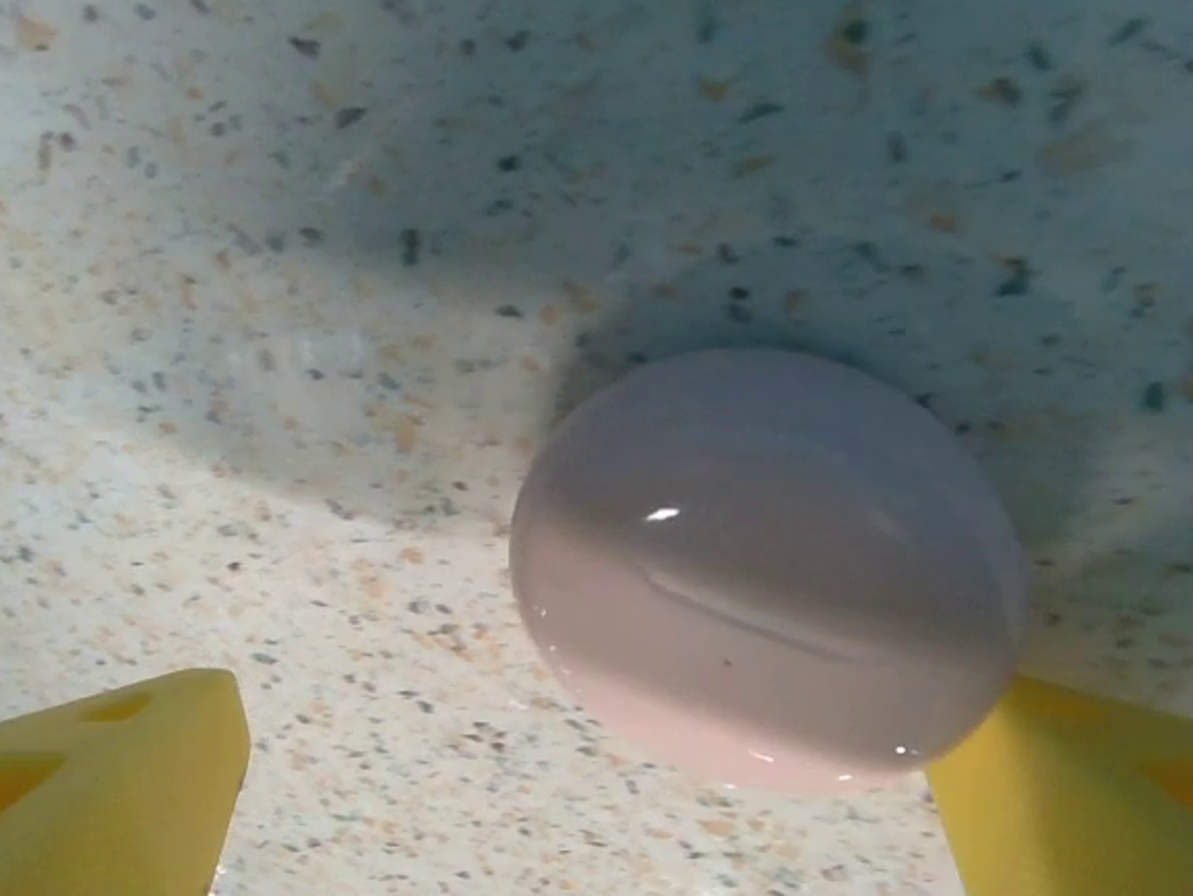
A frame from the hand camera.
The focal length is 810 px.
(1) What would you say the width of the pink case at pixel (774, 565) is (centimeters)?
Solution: 5.0 centimeters
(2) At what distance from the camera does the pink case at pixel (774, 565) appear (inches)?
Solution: 2.9 inches
